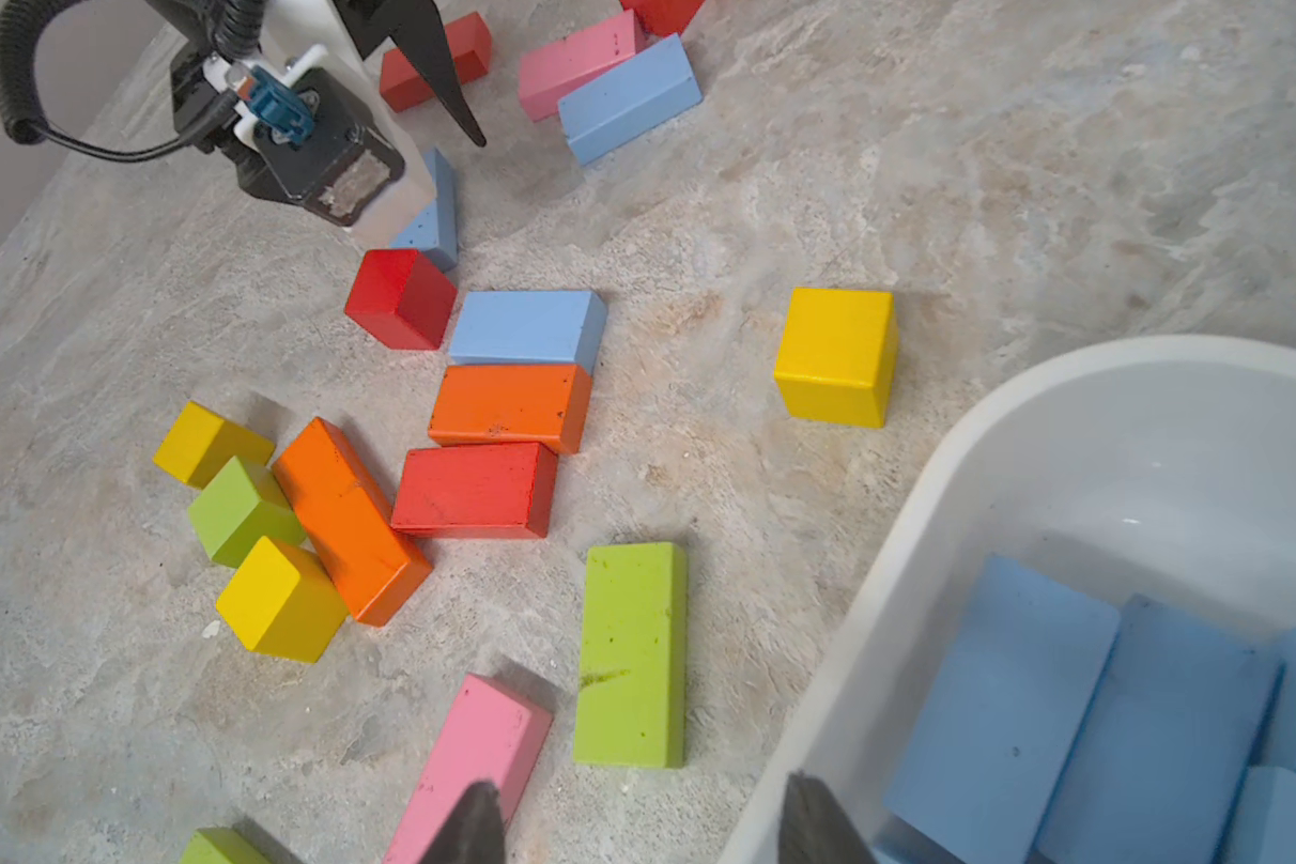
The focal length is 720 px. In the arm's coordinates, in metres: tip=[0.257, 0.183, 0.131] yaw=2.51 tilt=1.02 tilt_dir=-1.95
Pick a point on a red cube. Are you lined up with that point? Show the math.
Red cube: pixel (404, 296)
Going straight down, the gripper lands at: (756, 819)
Error right in the image ≈ -0.146 m
Error up in the image ≈ 0.178 m
Image right, in the arm's axes = (cos(yaw), sin(yaw)) = (cos(2.51), sin(2.51)) = (-0.807, 0.590)
Image up, in the arm's axes = (-sin(yaw), cos(yaw)) = (-0.590, -0.807)
Move = error right * image right + error up * image up = -0.146 * (-0.807, 0.590) + 0.178 * (-0.590, -0.807) = (0.013, -0.230) m
Target = tip + move = (0.257, 0.183) + (0.013, -0.230) = (0.270, -0.047) m
Length of the move = sqrt(0.013^2 + (-0.230)^2) = 0.230 m
Lined up (within 0.02 m)? 0.230 >= 0.02, so no
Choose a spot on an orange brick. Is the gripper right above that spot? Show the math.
Orange brick: pixel (375, 564)
Going straight down, the gripper lands at: (756, 819)
Error right in the image ≈ -0.152 m
Error up in the image ≈ 0.078 m
Image right, in the arm's axes = (cos(yaw), sin(yaw)) = (cos(2.51), sin(2.51)) = (-0.807, 0.590)
Image up, in the arm's axes = (-sin(yaw), cos(yaw)) = (-0.590, -0.807)
Move = error right * image right + error up * image up = -0.152 * (-0.807, 0.590) + 0.078 * (-0.590, -0.807) = (0.077, -0.153) m
Target = tip + move = (0.257, 0.183) + (0.077, -0.153) = (0.334, 0.030) m
Length of the move = sqrt(0.077^2 + (-0.153)^2) = 0.171 m
Lined up (within 0.02 m)? 0.171 >= 0.02, so no
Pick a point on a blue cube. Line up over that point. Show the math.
Blue cube: pixel (1009, 697)
Going straight down, the gripper lands at: (756, 819)
Error right in the image ≈ 0.051 m
Error up in the image ≈ 0.024 m
Image right, in the arm's axes = (cos(yaw), sin(yaw)) = (cos(2.51), sin(2.51)) = (-0.807, 0.590)
Image up, in the arm's axes = (-sin(yaw), cos(yaw)) = (-0.590, -0.807)
Move = error right * image right + error up * image up = 0.051 * (-0.807, 0.590) + 0.024 * (-0.590, -0.807) = (-0.055, 0.011) m
Target = tip + move = (0.257, 0.183) + (-0.055, 0.011) = (0.202, 0.194) m
Length of the move = sqrt((-0.055)^2 + 0.011^2) = 0.056 m
Already lined up (within 0.02 m)? 0.056 >= 0.02, so no
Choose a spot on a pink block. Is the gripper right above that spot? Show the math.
Pink block: pixel (603, 47)
Going straight down, the gripper lands at: (756, 819)
Error right in the image ≈ -0.063 m
Error up in the image ≈ 0.295 m
Image right, in the arm's axes = (cos(yaw), sin(yaw)) = (cos(2.51), sin(2.51)) = (-0.807, 0.590)
Image up, in the arm's axes = (-sin(yaw), cos(yaw)) = (-0.590, -0.807)
Move = error right * image right + error up * image up = -0.063 * (-0.807, 0.590) + 0.295 * (-0.590, -0.807) = (-0.123, -0.275) m
Target = tip + move = (0.257, 0.183) + (-0.123, -0.275) = (0.134, -0.092) m
Length of the move = sqrt((-0.123)^2 + (-0.275)^2) = 0.301 m
Lined up (within 0.02 m)? 0.301 >= 0.02, so no
